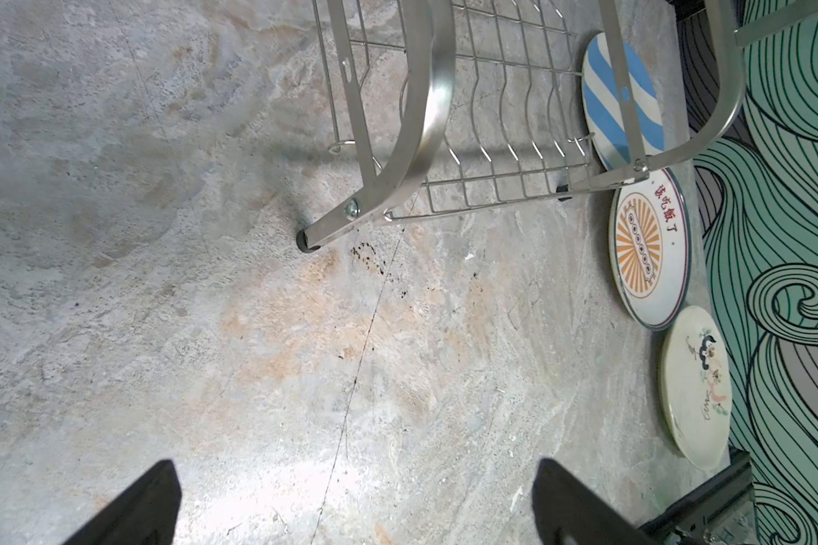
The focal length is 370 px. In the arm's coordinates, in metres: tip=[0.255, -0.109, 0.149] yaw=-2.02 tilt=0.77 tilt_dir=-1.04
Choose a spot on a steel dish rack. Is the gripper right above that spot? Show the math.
Steel dish rack: pixel (445, 24)
Spot straight below the gripper: (237, 389)
Gap right in the image ~ 0.030 m
Gap up in the image ~ 0.125 m
Image right, in the arm's axes = (cos(yaw), sin(yaw)) = (cos(-2.02), sin(-2.02)) = (-0.434, -0.901)
Image up, in the arm's axes = (-sin(yaw), cos(yaw)) = (0.901, -0.434)
Move = gap right * image right + gap up * image up = 0.030 * (-0.434, -0.901) + 0.125 * (0.901, -0.434) = (0.100, -0.081) m
Target = tip + move = (0.255, -0.109) + (0.100, -0.081) = (0.355, -0.190) m
Length of the move = sqrt(0.100**2 + (-0.081)**2) = 0.129 m
Lined up (within 0.02 m)? 0.129 >= 0.02, so no
